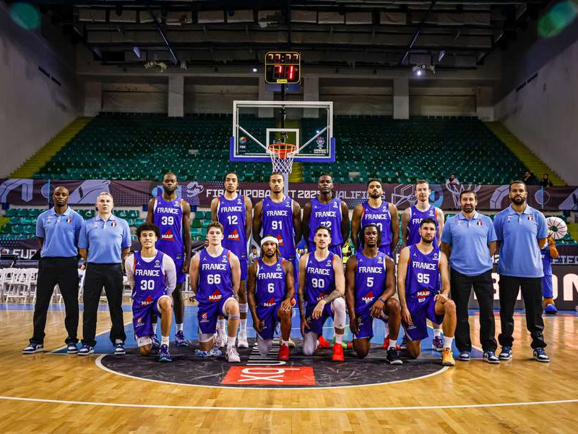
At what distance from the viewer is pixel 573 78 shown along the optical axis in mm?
19679

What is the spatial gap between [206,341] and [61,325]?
4.12 meters

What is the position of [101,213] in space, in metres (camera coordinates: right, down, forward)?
(-2.22, -0.04, 6.27)

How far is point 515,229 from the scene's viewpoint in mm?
5987

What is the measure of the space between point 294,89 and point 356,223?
21.0m

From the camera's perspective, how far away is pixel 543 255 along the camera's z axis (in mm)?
10047

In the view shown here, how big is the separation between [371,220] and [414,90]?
24028 millimetres

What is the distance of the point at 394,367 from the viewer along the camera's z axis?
17.8 feet

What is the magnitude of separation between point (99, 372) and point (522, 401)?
3776 millimetres

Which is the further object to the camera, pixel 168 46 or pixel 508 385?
pixel 168 46

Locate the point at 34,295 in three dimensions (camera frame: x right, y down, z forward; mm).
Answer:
(-6782, 2087, 14097)

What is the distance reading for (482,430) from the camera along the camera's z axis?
3315mm

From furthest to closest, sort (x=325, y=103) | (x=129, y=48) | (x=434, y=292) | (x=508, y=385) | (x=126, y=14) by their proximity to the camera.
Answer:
1. (x=129, y=48)
2. (x=126, y=14)
3. (x=325, y=103)
4. (x=434, y=292)
5. (x=508, y=385)

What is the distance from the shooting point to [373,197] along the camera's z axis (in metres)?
6.62

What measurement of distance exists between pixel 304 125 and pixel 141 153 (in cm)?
742

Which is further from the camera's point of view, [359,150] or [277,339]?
[359,150]

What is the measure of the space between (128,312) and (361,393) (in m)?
8.05

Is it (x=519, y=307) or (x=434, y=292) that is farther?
(x=519, y=307)

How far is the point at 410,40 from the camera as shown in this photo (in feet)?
76.9

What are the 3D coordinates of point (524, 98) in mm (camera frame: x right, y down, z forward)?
(11096, -5591, 24675)

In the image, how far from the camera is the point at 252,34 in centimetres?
2367

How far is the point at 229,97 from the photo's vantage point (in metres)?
29.3

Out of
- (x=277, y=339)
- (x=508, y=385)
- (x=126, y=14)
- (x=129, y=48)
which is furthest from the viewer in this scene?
(x=129, y=48)
